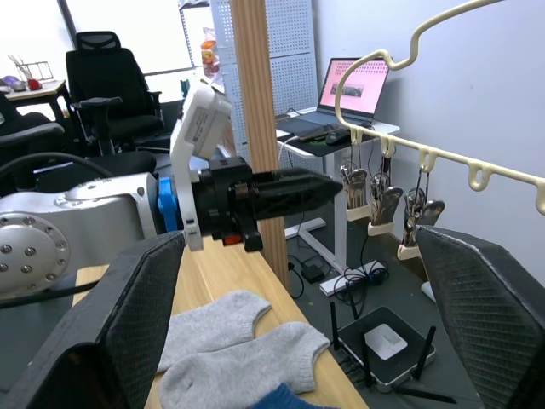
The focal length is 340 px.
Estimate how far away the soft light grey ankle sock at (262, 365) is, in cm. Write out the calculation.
True span ≈ 19.1 cm
Edge pixels: (159, 393), (323, 350)
Span in the image = √((323 - 159)² + (393 - 350)²) = 170 px
Depth = focal length × true span / span in the image = 340 × 19.1 / 170 = 38.2 cm
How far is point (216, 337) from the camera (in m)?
0.419
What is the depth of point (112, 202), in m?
0.220
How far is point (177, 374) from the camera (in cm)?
37.9
